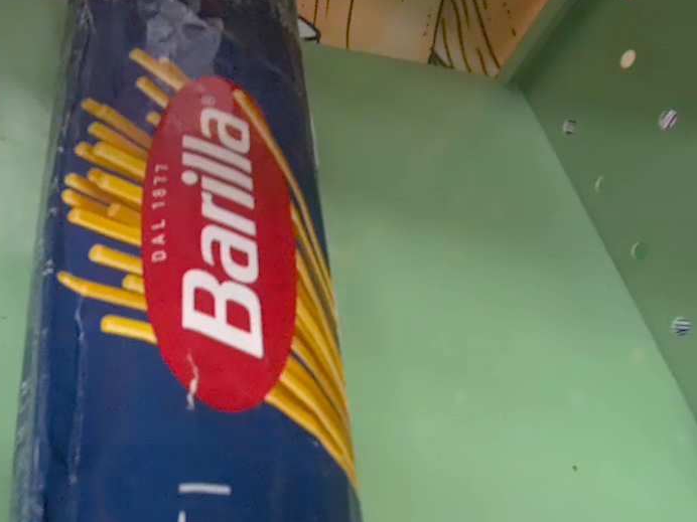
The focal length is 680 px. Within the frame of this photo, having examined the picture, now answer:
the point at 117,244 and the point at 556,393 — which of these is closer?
the point at 117,244

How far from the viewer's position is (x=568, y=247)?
10.76 inches

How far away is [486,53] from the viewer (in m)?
0.340

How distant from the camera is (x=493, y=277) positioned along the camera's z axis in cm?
24.5

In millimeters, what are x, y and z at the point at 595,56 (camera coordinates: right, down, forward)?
(89, -71, 297)

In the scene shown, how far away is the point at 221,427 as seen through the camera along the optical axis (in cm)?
11.0

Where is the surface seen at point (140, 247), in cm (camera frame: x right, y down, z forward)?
(-4.1, -0.2, 12.9)

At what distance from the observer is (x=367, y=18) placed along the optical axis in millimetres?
321

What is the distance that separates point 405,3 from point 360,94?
6.5cm

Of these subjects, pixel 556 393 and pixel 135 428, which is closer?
pixel 135 428

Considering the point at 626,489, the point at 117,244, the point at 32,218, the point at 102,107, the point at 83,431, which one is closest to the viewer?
the point at 83,431

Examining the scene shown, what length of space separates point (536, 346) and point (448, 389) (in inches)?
1.64

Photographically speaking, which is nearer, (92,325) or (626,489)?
(92,325)

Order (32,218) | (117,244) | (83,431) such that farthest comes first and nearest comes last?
(32,218) → (117,244) → (83,431)

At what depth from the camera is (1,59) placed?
0.202 m

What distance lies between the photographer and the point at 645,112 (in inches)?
10.86

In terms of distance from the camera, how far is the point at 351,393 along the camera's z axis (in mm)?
188

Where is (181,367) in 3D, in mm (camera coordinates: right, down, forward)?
(-30, 18, 115)

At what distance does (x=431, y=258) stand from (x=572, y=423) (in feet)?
0.208

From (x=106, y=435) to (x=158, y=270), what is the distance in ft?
0.113

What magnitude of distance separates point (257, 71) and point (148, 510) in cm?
11.4

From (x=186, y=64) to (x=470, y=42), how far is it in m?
0.194

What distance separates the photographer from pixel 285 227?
0.487 feet
